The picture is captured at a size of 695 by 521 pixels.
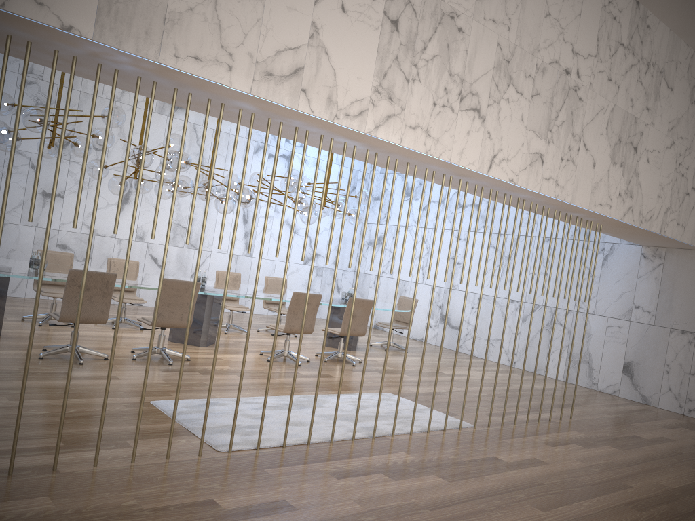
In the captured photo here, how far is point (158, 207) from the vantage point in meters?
3.87

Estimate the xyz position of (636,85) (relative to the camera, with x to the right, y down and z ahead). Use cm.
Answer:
(342, -208, 712)

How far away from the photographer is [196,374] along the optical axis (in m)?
6.75

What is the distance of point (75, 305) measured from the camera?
6.36 meters

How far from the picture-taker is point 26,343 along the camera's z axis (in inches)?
273

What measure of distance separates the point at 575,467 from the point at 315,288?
9.55 metres

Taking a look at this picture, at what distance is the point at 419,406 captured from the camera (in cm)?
679

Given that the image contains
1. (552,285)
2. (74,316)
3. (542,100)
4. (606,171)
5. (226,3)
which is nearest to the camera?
(226,3)

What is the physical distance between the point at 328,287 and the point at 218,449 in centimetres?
1033

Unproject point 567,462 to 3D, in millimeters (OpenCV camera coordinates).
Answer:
(2028, 1859, 5543)

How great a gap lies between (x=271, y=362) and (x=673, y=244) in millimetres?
7056

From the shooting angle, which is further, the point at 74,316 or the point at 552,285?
the point at 552,285

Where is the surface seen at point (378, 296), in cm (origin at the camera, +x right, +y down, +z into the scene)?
(74, 85, 1442)

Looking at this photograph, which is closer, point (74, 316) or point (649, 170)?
point (74, 316)

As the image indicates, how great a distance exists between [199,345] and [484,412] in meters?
3.98

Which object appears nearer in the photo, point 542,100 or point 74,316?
point 542,100

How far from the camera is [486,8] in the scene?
208 inches

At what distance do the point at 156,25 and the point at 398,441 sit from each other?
385 centimetres

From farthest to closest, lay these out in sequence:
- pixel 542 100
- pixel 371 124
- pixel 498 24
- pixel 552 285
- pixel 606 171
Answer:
1. pixel 552 285
2. pixel 606 171
3. pixel 542 100
4. pixel 498 24
5. pixel 371 124

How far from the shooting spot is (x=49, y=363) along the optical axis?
618 cm

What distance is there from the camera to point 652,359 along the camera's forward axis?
948cm

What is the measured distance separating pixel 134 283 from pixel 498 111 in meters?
4.68

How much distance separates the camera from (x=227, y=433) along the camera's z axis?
4.79 meters
